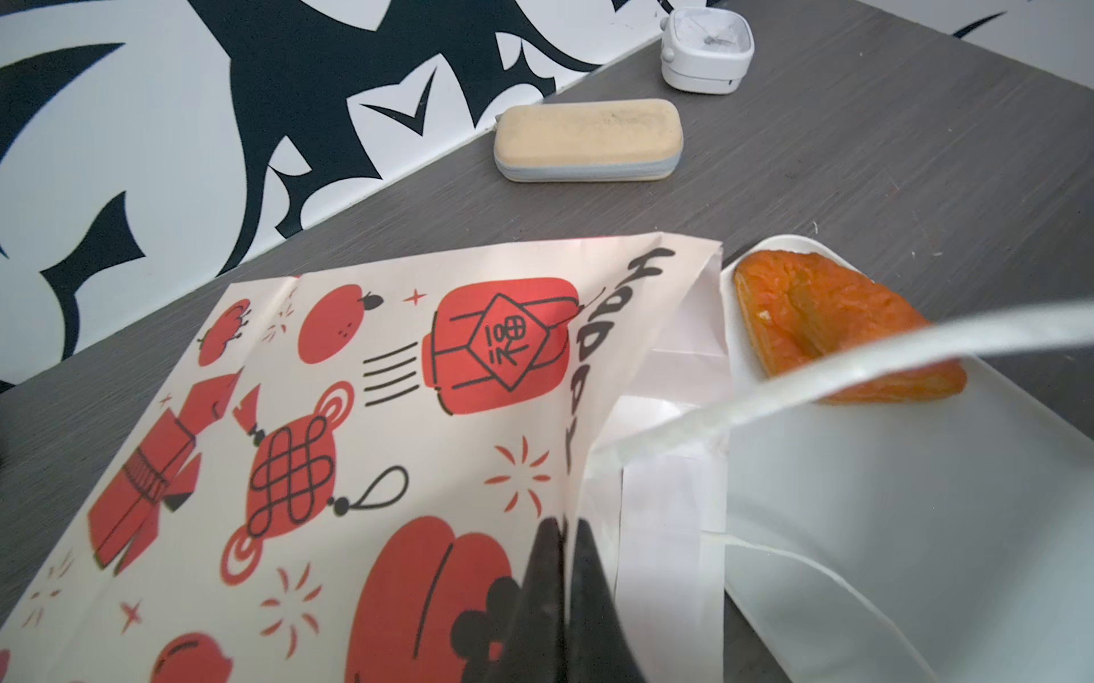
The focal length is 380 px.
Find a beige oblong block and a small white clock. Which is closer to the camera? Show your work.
Beige oblong block: pixel (586, 138), depth ~ 34.6 cm
Small white clock: pixel (707, 53), depth ~ 39.0 cm
Depths: 34.6 < 39.0
Closer to the camera: beige oblong block
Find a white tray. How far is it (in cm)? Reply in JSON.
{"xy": [918, 502], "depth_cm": 22.6}
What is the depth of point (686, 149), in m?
0.39
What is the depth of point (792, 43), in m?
0.46
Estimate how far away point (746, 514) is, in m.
0.23
